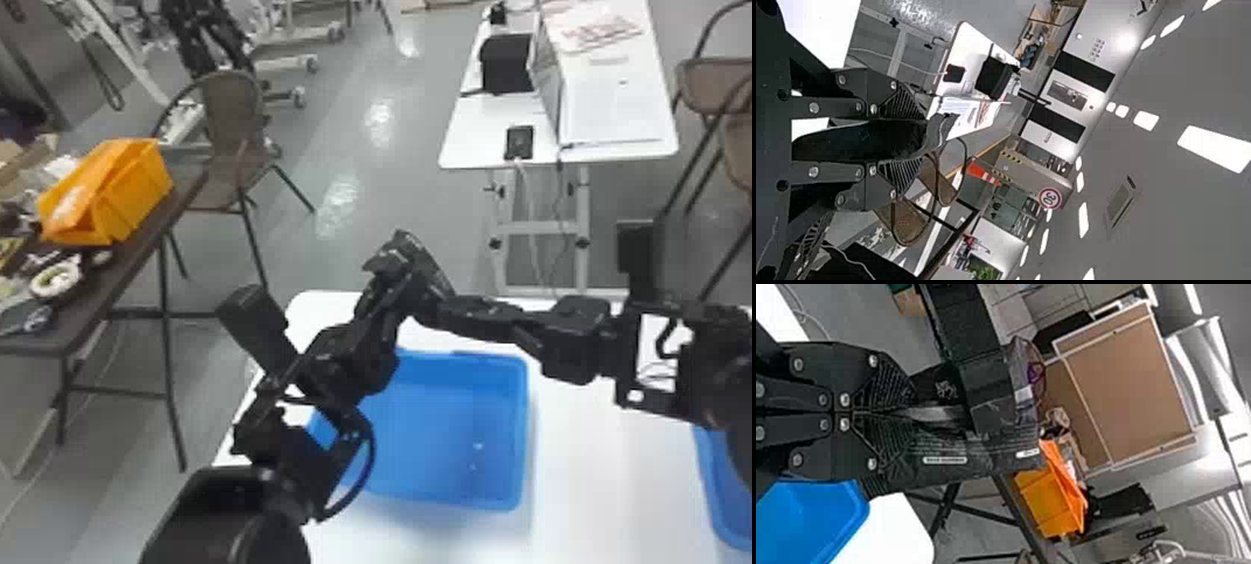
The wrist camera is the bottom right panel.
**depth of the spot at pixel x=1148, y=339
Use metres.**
3.211 m

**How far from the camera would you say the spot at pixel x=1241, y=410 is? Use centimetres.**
401.1 cm

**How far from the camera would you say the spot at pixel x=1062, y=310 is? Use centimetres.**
561.0 cm

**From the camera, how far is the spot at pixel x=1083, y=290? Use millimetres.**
5469 mm

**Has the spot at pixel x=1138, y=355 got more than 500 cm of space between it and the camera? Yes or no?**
no

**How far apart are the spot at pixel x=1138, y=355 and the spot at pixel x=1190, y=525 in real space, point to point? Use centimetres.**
273.1 cm

